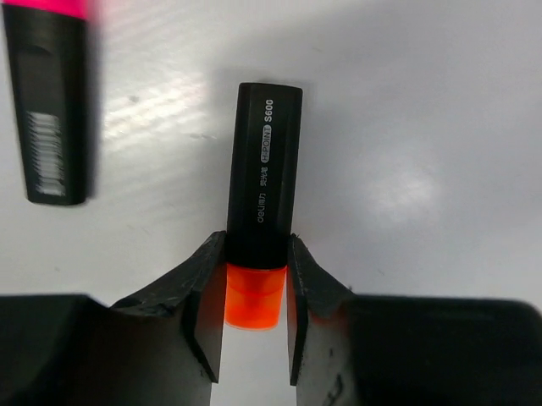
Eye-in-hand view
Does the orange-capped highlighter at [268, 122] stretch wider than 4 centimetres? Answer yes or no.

no

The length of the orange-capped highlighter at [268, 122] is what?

approx. 10.4 centimetres

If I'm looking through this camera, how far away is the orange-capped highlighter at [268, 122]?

approx. 12.5 centimetres

